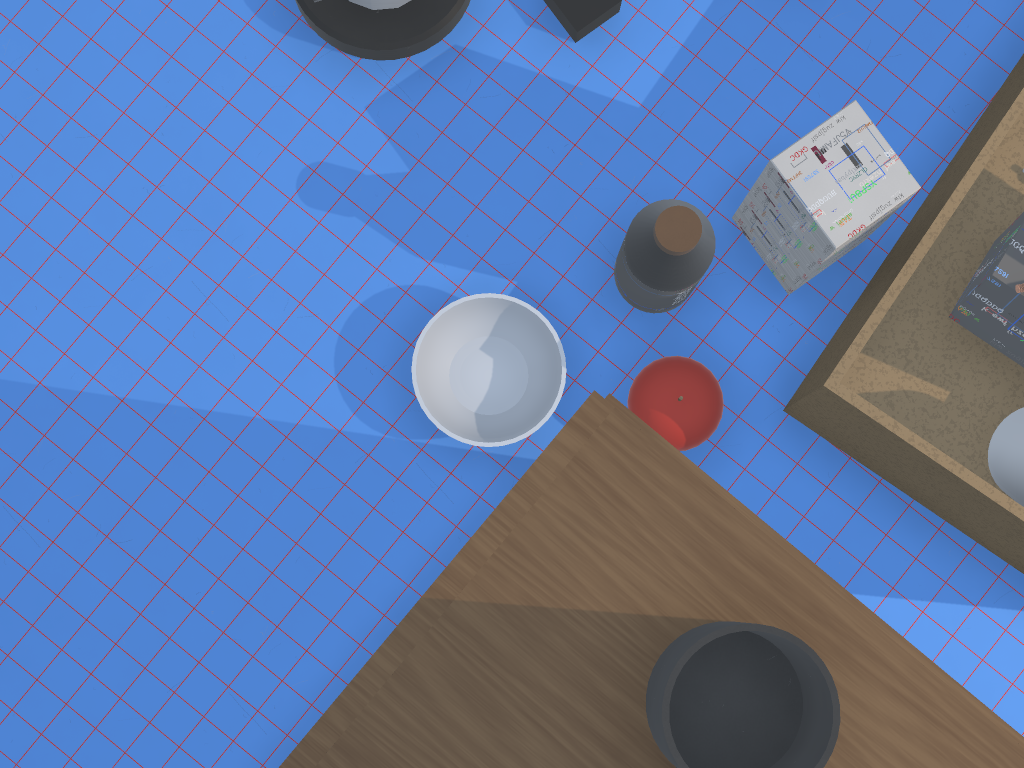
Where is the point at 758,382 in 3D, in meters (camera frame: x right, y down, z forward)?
(0.177, -0.001, 1.434)

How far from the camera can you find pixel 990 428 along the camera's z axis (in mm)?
1430

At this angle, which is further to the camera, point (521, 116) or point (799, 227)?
point (521, 116)

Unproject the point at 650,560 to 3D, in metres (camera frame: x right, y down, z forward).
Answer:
(0.064, 0.081, 0.922)

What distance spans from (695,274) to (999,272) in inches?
8.31

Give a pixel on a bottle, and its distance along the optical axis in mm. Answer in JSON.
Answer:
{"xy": [664, 255], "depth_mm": 1291}

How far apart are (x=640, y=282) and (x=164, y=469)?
0.366m

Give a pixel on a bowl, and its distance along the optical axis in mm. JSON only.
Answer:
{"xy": [488, 370], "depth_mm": 1427}

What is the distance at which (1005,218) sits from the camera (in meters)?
1.446

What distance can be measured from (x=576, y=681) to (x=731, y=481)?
1.740ft

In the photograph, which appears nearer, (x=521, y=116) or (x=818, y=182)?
(x=818, y=182)

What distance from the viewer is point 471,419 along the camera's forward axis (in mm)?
1418

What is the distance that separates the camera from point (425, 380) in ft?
4.614

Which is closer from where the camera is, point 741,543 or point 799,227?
point 741,543

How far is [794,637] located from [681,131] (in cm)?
68.0

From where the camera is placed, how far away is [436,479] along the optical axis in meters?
1.423

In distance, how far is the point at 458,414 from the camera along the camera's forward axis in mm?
1417

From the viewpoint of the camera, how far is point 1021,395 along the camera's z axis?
1433mm

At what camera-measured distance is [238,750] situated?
1.400 m
